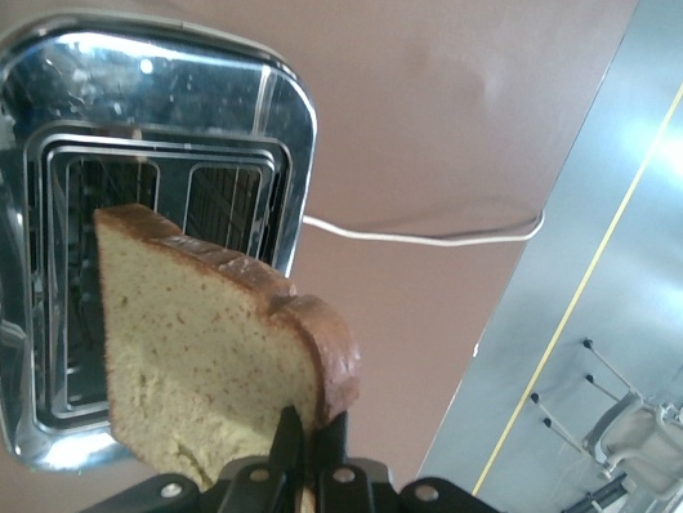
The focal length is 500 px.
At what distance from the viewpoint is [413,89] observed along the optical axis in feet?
1.692

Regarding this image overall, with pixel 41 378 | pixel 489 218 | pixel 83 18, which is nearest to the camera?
pixel 83 18

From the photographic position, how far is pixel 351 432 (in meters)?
0.761

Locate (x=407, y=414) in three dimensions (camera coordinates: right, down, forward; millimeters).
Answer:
(111, 263, 828)

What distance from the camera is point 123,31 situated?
19.9 centimetres

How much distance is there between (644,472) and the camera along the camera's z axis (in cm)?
293.0

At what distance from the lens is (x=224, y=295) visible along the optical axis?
16.6 cm

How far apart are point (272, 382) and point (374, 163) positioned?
409 mm

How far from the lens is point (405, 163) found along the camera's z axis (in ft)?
1.836

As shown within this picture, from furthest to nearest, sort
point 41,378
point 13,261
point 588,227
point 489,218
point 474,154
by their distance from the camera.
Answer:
1. point 588,227
2. point 489,218
3. point 474,154
4. point 41,378
5. point 13,261

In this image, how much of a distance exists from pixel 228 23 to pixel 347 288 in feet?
1.063

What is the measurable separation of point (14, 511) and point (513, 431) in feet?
10.903

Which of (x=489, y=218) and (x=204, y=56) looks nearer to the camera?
(x=204, y=56)

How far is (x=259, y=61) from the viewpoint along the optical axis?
0.765 ft

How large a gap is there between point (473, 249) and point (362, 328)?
196mm

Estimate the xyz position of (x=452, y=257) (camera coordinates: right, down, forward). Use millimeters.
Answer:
(154, 1, 687)

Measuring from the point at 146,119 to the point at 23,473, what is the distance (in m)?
0.442

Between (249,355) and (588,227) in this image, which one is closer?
(249,355)

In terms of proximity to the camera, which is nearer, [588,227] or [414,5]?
[414,5]

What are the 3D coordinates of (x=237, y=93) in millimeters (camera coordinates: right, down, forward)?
(-48, -76, 232)

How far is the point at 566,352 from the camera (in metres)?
3.162

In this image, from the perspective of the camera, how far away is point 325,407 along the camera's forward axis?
0.145m

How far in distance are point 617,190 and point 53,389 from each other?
280.3cm
